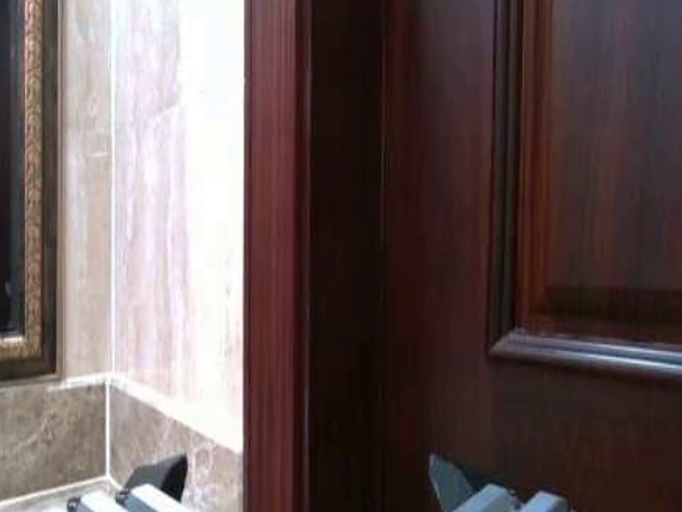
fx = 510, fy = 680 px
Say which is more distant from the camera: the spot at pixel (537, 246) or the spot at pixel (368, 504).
the spot at pixel (368, 504)

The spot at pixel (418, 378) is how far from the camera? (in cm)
about 46.5 cm

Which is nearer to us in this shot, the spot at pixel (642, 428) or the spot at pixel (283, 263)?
the spot at pixel (642, 428)

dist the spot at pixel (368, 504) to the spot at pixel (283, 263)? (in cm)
about 19.5 cm

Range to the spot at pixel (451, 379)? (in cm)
about 44.2 cm

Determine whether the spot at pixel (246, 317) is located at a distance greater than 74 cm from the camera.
no

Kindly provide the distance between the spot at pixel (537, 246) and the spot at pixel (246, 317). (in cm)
about 24.8 cm

